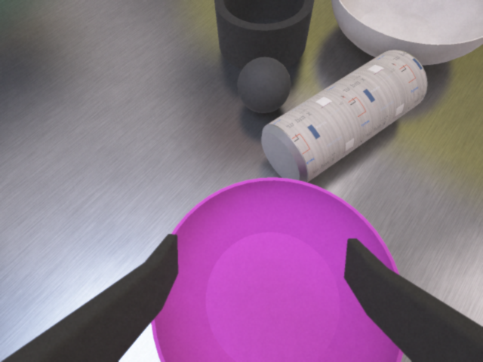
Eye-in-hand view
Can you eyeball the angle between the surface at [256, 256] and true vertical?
90°.

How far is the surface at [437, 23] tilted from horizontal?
29°.

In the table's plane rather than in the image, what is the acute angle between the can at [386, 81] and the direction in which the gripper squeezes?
37°.

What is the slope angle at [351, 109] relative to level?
21°.

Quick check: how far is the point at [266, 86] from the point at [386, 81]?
9.0 cm.

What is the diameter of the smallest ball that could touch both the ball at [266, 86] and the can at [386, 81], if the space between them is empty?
1.7 cm.

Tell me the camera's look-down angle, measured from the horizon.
63°.

